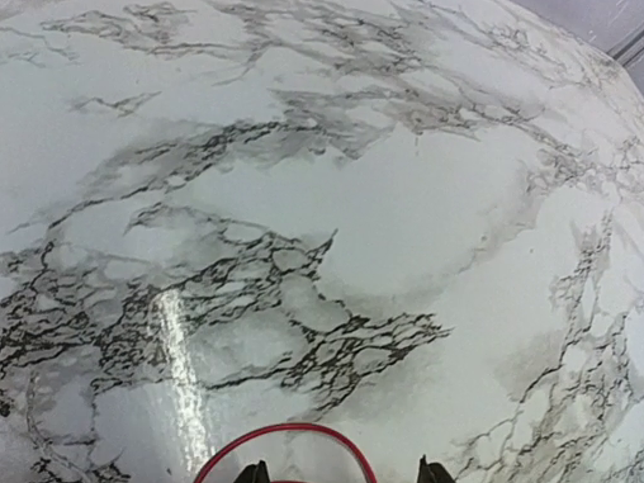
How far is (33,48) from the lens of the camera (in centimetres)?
14.3

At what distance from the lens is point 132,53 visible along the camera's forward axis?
0.16m

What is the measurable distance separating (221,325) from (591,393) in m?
0.18

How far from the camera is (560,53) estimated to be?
378mm

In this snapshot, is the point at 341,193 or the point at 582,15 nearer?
the point at 341,193

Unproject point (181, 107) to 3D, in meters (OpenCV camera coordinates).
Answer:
(-0.055, -0.053, 0.158)

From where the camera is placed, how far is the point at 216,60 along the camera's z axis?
0.579 feet

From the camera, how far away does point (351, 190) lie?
0.17 m

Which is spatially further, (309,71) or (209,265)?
(309,71)

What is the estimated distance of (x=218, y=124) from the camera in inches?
6.33

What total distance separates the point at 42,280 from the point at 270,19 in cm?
16.8

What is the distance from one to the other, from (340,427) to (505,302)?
0.10 metres

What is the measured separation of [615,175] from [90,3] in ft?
1.26

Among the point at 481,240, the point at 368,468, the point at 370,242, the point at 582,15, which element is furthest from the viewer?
the point at 582,15

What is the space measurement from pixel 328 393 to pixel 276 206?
68 millimetres

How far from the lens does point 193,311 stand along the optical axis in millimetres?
125

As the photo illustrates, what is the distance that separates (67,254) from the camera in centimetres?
11.7

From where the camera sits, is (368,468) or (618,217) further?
(618,217)

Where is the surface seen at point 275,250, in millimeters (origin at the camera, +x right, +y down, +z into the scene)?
(-16, 3, 146)

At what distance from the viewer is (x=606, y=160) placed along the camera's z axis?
0.986 feet

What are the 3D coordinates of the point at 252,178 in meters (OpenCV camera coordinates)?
(-0.025, -0.023, 0.155)

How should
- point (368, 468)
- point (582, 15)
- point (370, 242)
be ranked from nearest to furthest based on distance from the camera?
1. point (368, 468)
2. point (370, 242)
3. point (582, 15)

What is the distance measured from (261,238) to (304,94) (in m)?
0.08
